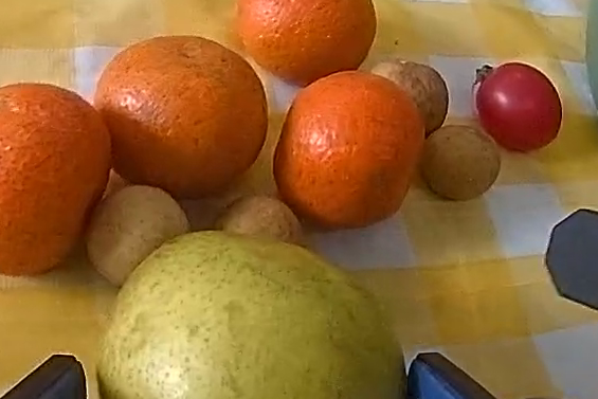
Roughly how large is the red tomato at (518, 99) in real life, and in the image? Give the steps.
Actual span ≈ 3.2 cm
Edges: (518, 61), (518, 153)
Apparent span = 153 - 61 = 92 px
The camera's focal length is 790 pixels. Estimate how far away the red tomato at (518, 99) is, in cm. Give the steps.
Depth = focal length * actual span / apparent span = 790 * 3.2 / 92 = 27.5 cm
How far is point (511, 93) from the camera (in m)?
0.254
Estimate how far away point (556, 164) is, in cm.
26.7
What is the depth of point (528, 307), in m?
0.229
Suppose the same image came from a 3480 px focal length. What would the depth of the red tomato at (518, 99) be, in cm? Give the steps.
Depth = focal length * actual span / apparent span = 3480 * 3.2 / 92 = 121.0 cm
